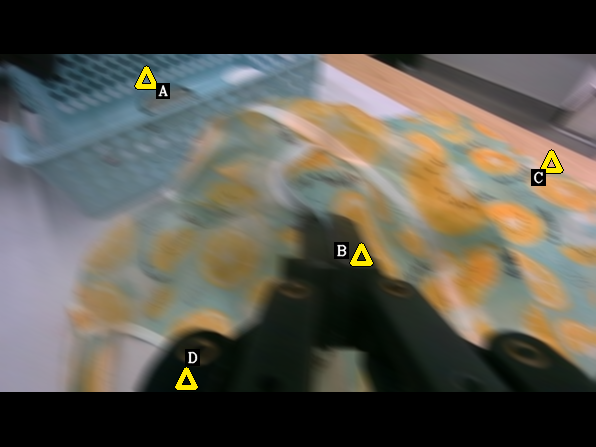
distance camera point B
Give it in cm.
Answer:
In camera coordinates, point B has a depth of 8.9 centimetres.
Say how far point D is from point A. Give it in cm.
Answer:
The Euclidean distance from point D to point A measures 47.3 centimetres.
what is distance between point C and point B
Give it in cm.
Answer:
The direct distance between point C and point B works out to 38.0 centimetres.
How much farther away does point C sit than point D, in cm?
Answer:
Seen from the camera, point C lies further off than point D by about 29.2 centimetres.
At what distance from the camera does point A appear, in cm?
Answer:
Point A sits 42.0 centimetres from the camera.
